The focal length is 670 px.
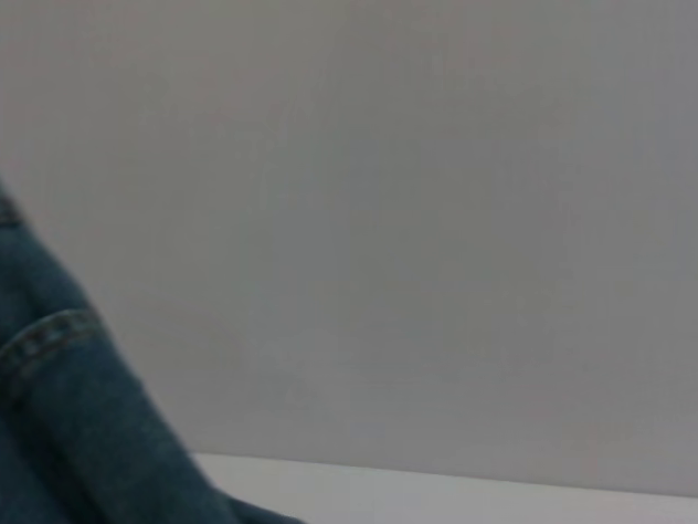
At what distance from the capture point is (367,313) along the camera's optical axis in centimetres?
39.4

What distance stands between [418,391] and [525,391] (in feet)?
0.202

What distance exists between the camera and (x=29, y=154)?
441 mm

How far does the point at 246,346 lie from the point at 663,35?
0.946 feet

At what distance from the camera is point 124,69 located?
0.403 metres

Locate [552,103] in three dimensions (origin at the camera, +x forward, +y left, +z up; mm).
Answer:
(334, -101, 79)

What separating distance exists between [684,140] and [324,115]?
0.600ft

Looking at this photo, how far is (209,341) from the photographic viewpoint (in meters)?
0.437

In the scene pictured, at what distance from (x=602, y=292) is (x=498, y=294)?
53 millimetres

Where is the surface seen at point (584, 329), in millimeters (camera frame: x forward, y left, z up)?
(356, -125, -36)

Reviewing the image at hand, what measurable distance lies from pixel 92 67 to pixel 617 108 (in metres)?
0.300

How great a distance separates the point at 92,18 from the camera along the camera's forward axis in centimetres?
40.0

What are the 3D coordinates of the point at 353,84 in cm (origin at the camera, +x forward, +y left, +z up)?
(36.3, -0.3, 9.6)

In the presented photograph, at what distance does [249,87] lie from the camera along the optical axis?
1.254ft

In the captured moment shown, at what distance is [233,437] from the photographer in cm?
44.8

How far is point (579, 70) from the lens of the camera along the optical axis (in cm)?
32.6

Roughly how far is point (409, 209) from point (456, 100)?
63 millimetres

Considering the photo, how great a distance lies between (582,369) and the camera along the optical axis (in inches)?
14.21
